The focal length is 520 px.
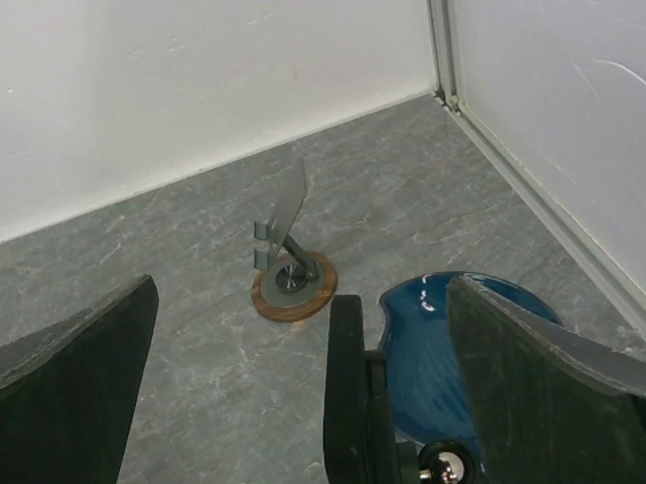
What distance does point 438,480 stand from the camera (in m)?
0.222

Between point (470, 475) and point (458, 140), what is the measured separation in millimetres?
511

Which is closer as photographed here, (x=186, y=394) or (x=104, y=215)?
(x=186, y=394)

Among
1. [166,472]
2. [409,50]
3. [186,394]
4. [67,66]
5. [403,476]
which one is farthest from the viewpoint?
[409,50]

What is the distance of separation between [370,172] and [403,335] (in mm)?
267

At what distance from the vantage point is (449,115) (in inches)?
27.99

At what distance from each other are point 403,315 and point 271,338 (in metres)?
0.136

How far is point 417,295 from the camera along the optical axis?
1.566 feet

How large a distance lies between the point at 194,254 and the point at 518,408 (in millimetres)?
574

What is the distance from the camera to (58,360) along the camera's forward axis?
0.091m

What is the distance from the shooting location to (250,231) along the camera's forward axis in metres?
0.645

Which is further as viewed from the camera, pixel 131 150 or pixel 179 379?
pixel 131 150

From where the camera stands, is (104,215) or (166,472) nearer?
(166,472)

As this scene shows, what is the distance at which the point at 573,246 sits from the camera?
51.9cm

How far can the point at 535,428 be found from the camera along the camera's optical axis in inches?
3.75

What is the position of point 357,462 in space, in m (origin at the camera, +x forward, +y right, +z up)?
(0.170, 0.011, -0.070)

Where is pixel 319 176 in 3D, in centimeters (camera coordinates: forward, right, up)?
(68.8, -0.5, 8.7)

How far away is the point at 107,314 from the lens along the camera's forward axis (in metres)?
0.114

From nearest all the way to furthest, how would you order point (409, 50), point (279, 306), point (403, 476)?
point (403, 476) < point (279, 306) < point (409, 50)

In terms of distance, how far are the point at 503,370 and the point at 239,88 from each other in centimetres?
69.1

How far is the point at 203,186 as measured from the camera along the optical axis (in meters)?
0.742

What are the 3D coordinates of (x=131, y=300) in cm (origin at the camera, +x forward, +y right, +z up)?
(13.0, -4.8, -1.5)

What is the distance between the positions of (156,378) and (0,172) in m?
0.442
